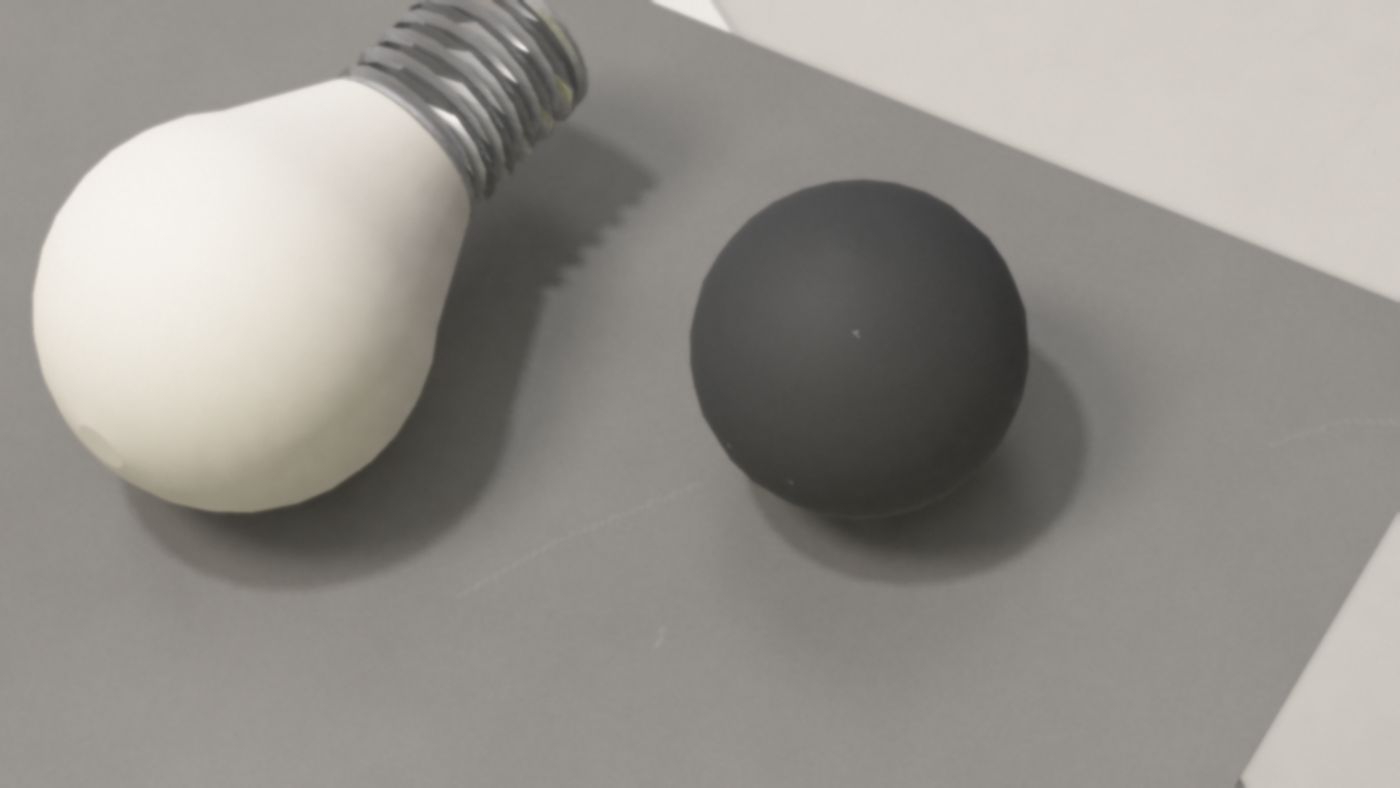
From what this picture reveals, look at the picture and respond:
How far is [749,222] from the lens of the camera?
441mm

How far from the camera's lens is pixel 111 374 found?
0.43m

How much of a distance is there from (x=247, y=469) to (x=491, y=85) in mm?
62

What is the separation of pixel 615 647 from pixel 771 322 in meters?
0.05

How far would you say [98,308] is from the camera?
431 millimetres

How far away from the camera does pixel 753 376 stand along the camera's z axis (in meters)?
0.43

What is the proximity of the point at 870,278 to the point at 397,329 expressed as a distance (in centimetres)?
6.0

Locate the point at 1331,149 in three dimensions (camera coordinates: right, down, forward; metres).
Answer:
(0.277, -0.107, 1.541)

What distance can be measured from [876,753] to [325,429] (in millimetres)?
79

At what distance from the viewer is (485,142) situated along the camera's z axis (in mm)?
462

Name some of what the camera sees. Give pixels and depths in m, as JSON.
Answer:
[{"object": "bulb", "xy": [290, 258], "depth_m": 0.429}]

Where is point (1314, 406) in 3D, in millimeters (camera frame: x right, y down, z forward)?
(80, 2, 458)

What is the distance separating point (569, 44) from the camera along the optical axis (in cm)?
46.6

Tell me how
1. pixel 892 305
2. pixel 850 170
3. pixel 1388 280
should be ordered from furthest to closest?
pixel 1388 280
pixel 850 170
pixel 892 305

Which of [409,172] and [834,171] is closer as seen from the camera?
[409,172]

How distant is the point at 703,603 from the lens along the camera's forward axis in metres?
0.45

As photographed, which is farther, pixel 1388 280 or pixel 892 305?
pixel 1388 280

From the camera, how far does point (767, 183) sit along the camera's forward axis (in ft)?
1.60
